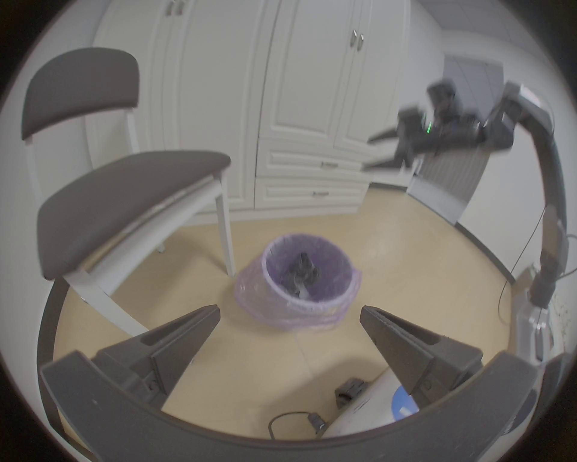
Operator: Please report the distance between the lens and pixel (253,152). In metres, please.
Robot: 0.646 m
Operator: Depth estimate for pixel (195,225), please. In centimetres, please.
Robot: 77.5 cm
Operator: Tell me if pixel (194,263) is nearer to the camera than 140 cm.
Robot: yes
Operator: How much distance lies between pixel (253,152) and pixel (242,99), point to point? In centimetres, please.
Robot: 23.1 cm
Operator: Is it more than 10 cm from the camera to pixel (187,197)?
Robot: yes
